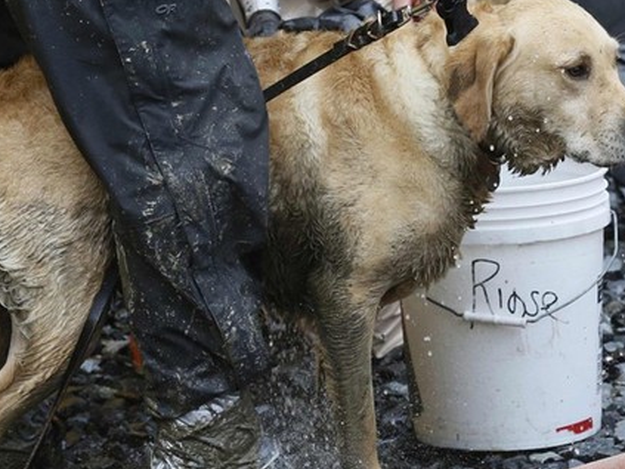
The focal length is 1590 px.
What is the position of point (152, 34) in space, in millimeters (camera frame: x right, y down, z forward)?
(-352, -440, 3506)

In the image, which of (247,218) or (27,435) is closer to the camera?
(247,218)

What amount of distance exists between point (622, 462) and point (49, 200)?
1.49 meters

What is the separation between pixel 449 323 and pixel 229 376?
86 centimetres

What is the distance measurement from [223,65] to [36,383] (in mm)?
892

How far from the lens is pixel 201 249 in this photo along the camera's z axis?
363 centimetres

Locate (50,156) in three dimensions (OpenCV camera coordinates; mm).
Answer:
(-612, -183, 3720)

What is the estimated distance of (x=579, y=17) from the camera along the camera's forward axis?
377 cm

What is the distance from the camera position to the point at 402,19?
3.71 meters

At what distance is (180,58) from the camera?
3.55m

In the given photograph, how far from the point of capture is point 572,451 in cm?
446

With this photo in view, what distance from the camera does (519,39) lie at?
372 cm

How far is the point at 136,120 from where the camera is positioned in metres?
3.54

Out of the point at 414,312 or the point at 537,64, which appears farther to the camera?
the point at 414,312

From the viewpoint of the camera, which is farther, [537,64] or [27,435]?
[27,435]

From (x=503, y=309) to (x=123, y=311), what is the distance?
192 cm

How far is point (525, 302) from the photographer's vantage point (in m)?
4.33

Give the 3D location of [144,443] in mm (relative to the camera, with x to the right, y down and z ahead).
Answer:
(-500, 618, 4706)

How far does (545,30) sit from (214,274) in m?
0.96

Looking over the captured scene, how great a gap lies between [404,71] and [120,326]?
2.24m

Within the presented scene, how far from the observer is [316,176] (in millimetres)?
3872
